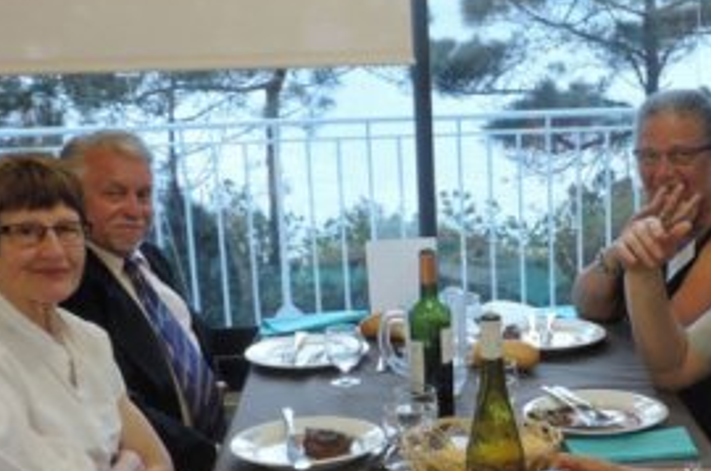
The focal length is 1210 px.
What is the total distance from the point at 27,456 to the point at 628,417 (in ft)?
3.26

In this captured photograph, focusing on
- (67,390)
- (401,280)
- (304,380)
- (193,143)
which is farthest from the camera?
(193,143)

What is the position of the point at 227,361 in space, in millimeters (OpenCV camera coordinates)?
(-372, 372, 3562)

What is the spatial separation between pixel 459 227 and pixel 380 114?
640mm

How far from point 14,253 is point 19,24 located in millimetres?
1315

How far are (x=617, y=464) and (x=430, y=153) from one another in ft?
5.49

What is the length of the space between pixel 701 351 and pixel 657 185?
57 centimetres

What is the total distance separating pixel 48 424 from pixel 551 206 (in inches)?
116

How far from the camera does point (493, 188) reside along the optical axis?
4.56 m

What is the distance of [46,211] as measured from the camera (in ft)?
6.97

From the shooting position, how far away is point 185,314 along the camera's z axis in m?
2.94

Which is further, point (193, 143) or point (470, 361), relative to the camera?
point (193, 143)

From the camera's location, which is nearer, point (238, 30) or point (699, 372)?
point (699, 372)

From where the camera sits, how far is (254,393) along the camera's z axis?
95.0 inches

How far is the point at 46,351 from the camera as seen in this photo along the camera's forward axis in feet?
6.86

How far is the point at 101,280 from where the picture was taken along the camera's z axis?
2580 millimetres

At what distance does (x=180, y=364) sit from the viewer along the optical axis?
2714 mm

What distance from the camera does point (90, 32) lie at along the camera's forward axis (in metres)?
3.25

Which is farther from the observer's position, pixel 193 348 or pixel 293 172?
pixel 293 172

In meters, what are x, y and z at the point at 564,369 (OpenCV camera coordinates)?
(0.43, 0.28, 2.44)

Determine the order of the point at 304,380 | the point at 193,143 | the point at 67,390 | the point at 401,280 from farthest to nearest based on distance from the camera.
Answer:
the point at 193,143 > the point at 401,280 > the point at 304,380 > the point at 67,390

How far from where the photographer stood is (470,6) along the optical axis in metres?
3.49

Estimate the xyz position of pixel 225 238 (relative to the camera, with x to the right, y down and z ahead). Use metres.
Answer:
(-0.47, 0.01, 4.41)
